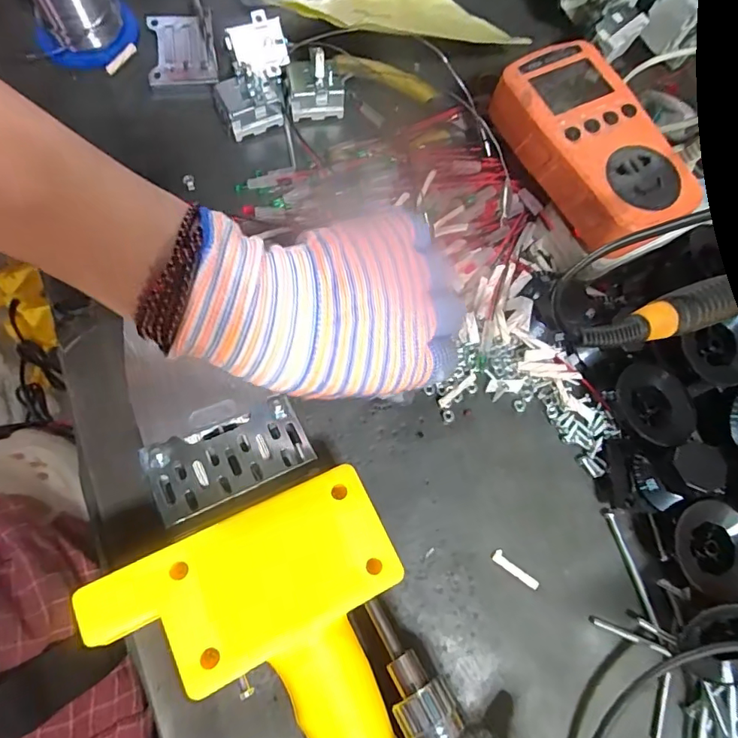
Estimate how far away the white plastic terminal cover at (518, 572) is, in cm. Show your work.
Edges: (493, 552), (537, 590)
Real span ≈ 3.2 cm
Span in the image = sqrt((537 - 493)^2 + (590 - 552)^2) = 58 px
Focal length ≈ 490 px
Depth = focal length * real span / span in the image = 490 * 3.2 / 58 = 27.0 cm
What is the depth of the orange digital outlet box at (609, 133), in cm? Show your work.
Edges: (528, 53), (653, 226)
Real span ≈ 12.9 cm
Span in the image = sqrt((653 - 528)^2 + (226 - 53)^2) = 213 px
Depth = focal length * real span / span in the image = 490 * 12.9 / 213 = 29.7 cm
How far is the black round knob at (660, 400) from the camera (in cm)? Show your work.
Edges: (656, 365), (656, 446)
Real span ≈ 4.6 cm
Span in the image = 446 - 365 = 81 px
Depth = focal length * real span / span in the image = 490 * 4.6 / 81 = 27.8 cm
